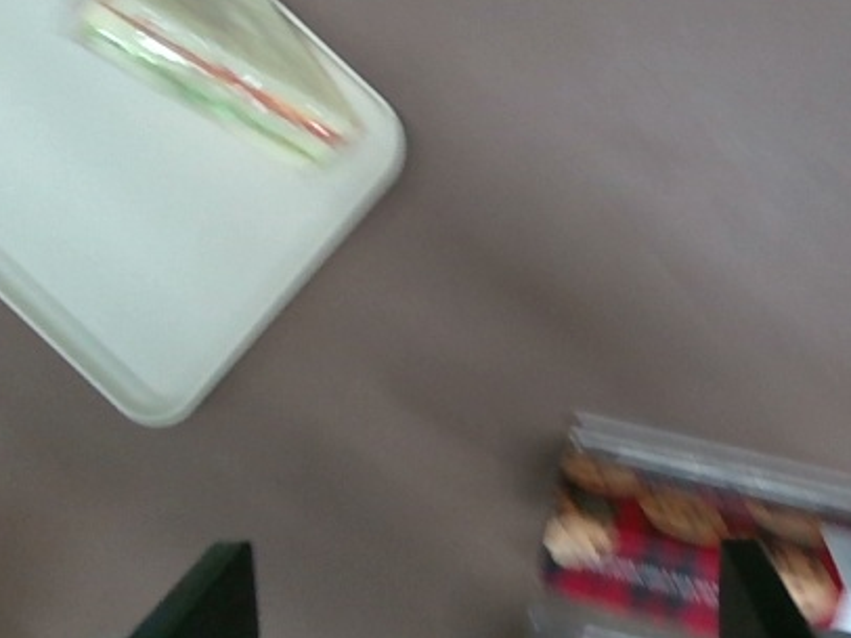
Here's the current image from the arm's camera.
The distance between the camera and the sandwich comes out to 0.425 meters.
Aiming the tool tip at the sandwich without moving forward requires 0.168 meters left and 0.121 meters up.
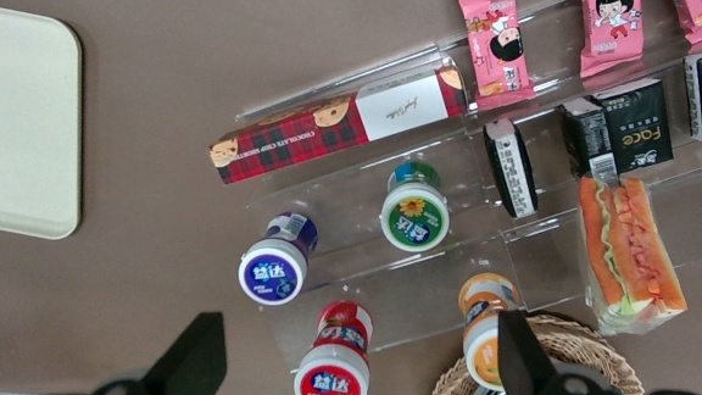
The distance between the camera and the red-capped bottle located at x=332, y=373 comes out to 0.341 meters.
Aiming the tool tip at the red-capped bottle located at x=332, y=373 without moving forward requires 0.037 meters left and 0.130 meters down.
